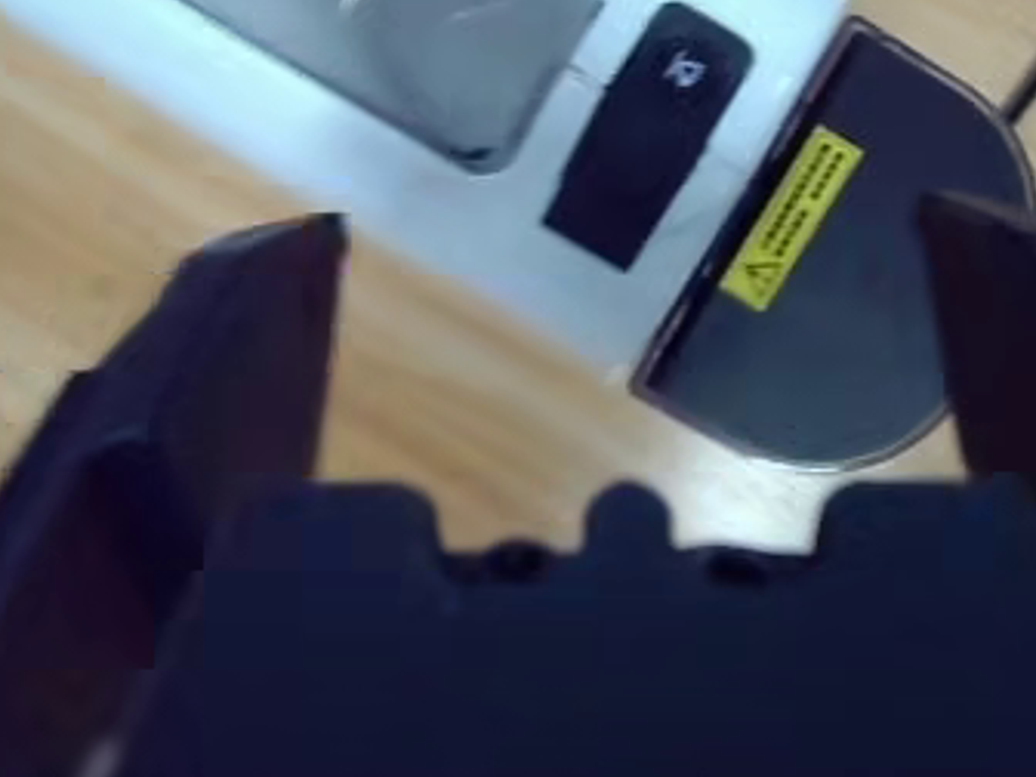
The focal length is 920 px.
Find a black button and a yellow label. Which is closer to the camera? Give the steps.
Black button: at (645, 134), depth ≈ 16.6 cm
Yellow label: at (790, 223), depth ≈ 21.9 cm
Compare the depths: 16.6 < 21.9
Closer: black button
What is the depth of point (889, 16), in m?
0.383
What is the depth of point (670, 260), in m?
0.169
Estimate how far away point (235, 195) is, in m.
0.393
